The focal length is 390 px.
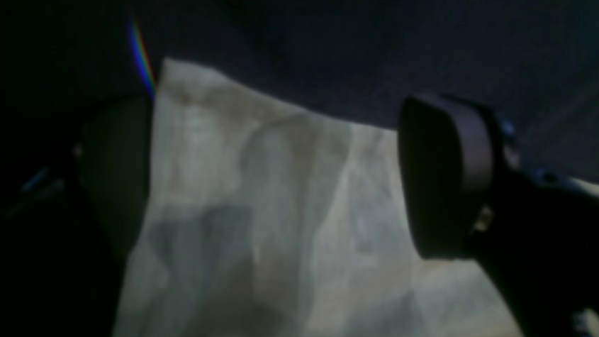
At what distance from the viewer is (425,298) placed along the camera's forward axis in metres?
0.171

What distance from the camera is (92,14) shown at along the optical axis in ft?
0.369

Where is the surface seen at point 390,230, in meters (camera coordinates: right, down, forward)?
(0.037, 0.025, 0.161)

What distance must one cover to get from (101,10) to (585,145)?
0.740ft

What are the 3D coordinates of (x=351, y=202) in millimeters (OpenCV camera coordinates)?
(20, 13, 152)

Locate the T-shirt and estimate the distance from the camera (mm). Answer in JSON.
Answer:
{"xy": [249, 234], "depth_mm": 139}

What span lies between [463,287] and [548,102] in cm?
9.7

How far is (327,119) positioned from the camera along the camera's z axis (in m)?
0.145

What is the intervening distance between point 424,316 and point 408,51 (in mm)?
112

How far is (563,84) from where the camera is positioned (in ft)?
0.618

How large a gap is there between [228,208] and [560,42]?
0.573 feet

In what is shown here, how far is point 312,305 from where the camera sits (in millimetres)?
150

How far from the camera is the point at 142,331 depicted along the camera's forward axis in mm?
128

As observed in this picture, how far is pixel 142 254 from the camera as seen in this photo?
126 millimetres

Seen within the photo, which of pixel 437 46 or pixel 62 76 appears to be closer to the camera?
pixel 62 76

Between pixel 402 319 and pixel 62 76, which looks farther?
pixel 402 319

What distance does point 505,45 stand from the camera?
17.2cm
